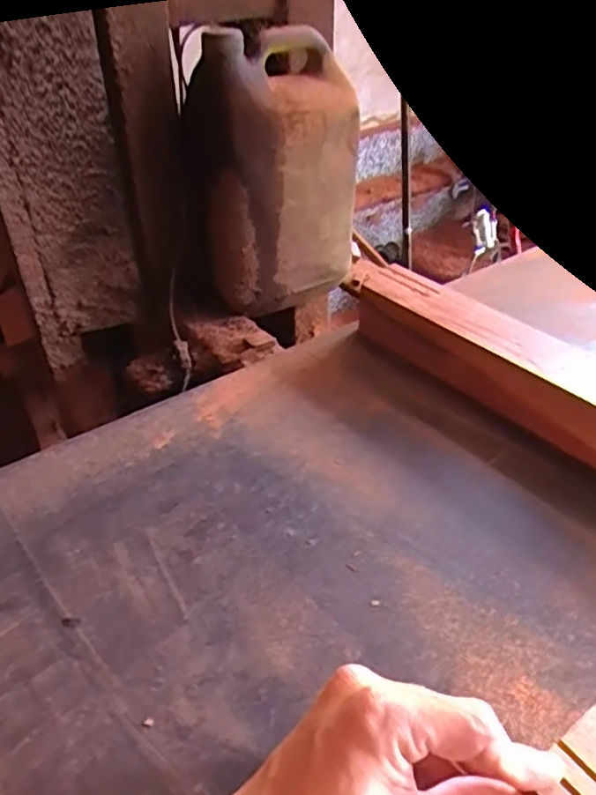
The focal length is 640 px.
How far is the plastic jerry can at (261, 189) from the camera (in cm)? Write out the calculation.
Edges: (274, 25), (274, 313)
Physical size ≈ 31.8 cm
Apparent size = 313 - 25 = 288 px
Depth = focal length * physical size / apparent size = 640 * 31.8 / 288 = 70.7 cm
